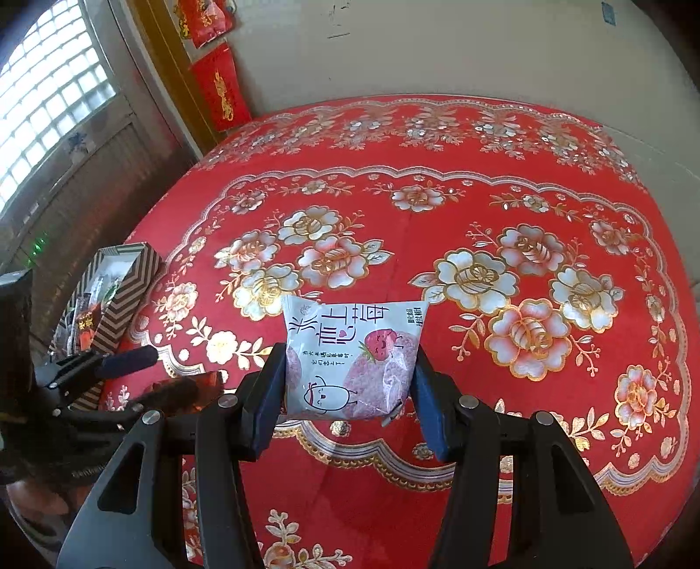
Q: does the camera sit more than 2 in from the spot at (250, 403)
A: yes
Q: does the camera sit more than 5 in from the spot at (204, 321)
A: yes
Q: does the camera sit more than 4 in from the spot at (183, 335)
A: yes
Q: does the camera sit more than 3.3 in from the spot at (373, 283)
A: yes
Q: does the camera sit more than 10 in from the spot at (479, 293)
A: no
